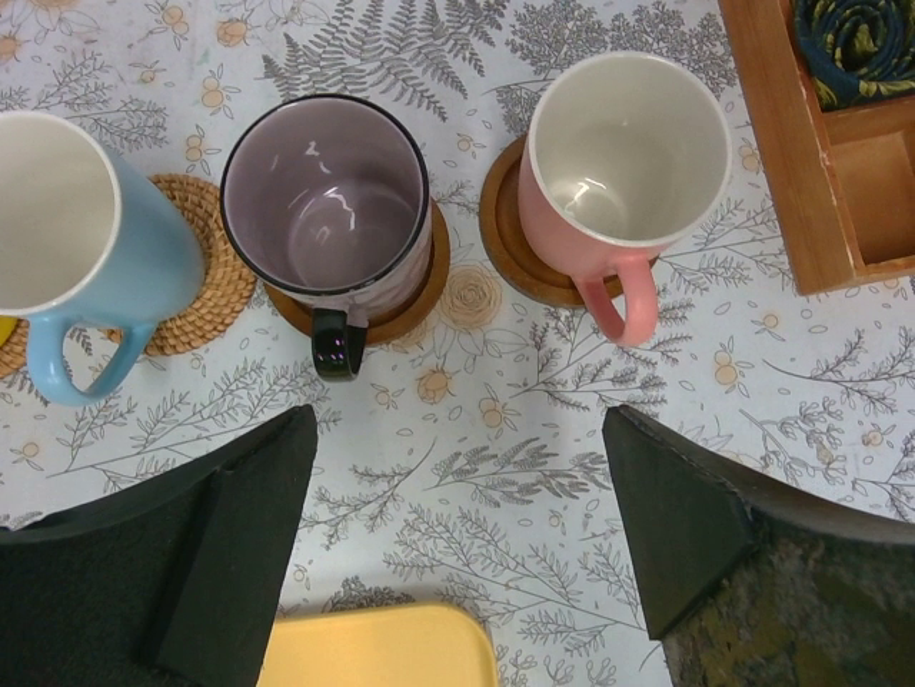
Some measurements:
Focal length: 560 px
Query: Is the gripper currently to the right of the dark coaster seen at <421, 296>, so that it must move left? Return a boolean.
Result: true
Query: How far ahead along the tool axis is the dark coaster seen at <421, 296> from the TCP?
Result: 14.5 centimeters
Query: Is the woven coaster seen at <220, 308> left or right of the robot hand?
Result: left
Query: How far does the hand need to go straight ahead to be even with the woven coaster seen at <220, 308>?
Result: 14.2 centimeters
